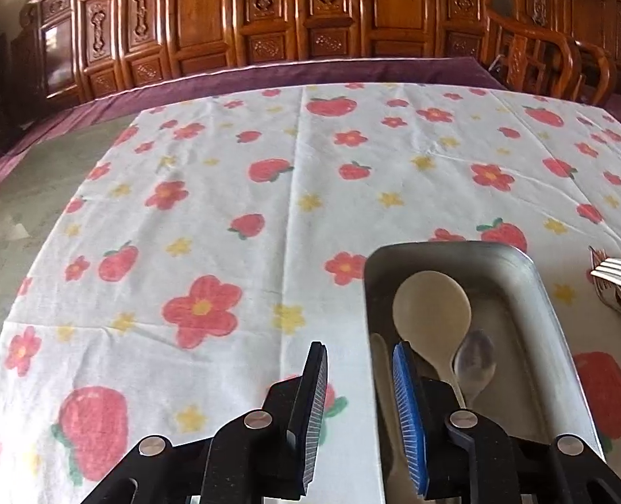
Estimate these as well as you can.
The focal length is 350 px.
Is the spot at pixel (259, 54) further away from the camera than the spot at pixel (321, 198)? Yes or no?
yes
How much distance separates the camera from the spot at pixel (346, 442)? Answer in a sentence.
The photo places the spot at pixel (346, 442) at a depth of 0.19 meters.
From this vantage point, how far off is the spot at pixel (532, 4)? Answer in a sentence.
From the lens, the spot at pixel (532, 4) is about 0.89 meters away.
I want to know how far the spot at pixel (321, 198) is from the spot at pixel (346, 442). Answer in a sentence.
The real-world distance between the spot at pixel (321, 198) and the spot at pixel (346, 442) is approximately 0.24 meters.
